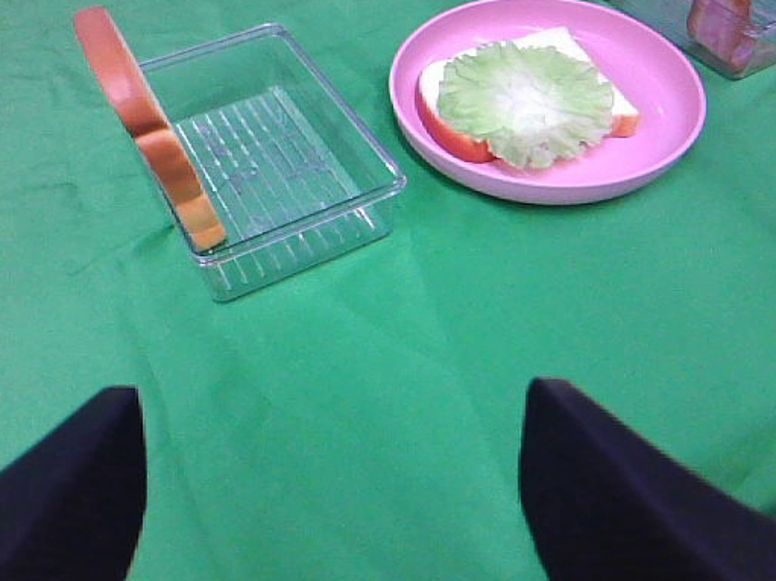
The breadth of the lettuce is about 0.113 m.
The plate appears at a camera distance of 0.549 m.
